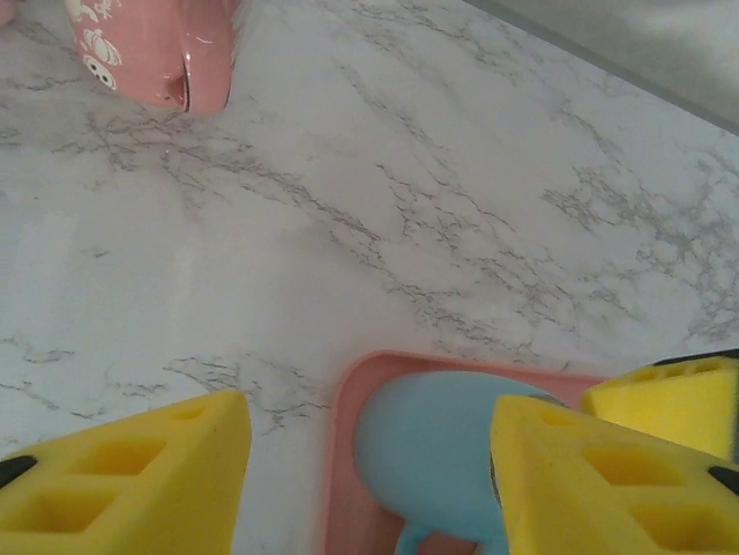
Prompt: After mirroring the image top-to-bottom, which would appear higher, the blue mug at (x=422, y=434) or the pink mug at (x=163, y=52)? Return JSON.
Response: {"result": "the blue mug"}

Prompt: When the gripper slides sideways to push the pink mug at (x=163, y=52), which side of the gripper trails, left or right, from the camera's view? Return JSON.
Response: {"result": "right"}

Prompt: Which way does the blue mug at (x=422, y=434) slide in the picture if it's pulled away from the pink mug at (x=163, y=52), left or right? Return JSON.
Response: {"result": "right"}

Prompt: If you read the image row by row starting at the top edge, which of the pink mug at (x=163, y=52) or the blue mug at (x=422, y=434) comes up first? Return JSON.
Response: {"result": "the pink mug"}

